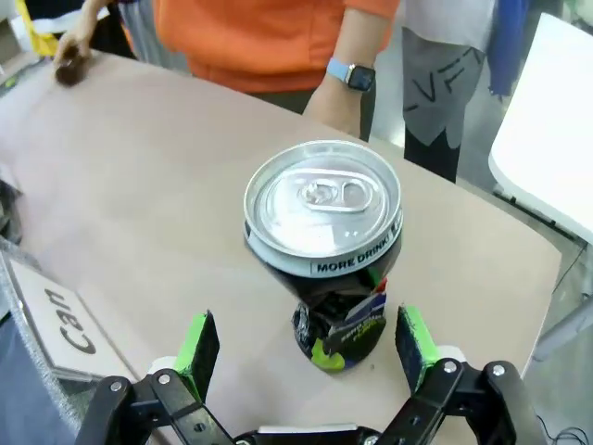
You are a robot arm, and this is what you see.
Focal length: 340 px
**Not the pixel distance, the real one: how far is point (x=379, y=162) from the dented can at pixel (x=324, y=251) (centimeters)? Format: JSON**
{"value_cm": 4.4}

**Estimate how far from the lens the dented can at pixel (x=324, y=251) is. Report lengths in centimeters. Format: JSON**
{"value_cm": 10.1}

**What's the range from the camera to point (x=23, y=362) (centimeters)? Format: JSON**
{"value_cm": 19.8}

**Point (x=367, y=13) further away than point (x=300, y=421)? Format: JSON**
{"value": true}

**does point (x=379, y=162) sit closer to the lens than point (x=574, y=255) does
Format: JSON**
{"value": true}

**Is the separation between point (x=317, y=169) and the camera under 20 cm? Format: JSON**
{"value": true}

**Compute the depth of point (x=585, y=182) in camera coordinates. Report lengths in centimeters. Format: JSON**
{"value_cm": 27.8}

